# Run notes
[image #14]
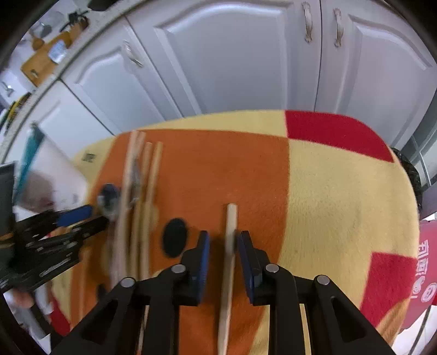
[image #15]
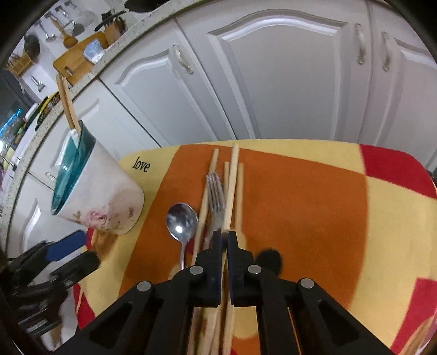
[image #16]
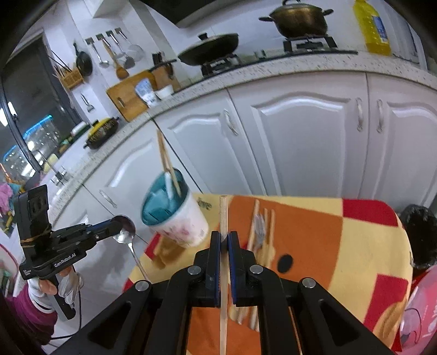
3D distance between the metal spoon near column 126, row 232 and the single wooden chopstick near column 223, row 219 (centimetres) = 16.3
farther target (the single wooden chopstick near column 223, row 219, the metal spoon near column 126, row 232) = metal spoon
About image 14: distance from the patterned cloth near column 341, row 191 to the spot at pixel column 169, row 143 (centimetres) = 19.1
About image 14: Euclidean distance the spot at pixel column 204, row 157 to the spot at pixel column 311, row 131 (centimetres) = 11.6
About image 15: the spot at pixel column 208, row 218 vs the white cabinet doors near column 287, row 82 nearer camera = spot at pixel column 208, row 218
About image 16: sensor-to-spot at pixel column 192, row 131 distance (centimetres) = 70.8
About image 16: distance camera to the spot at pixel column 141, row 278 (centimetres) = 35.1
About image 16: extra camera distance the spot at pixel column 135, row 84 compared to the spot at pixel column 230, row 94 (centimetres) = 35.0
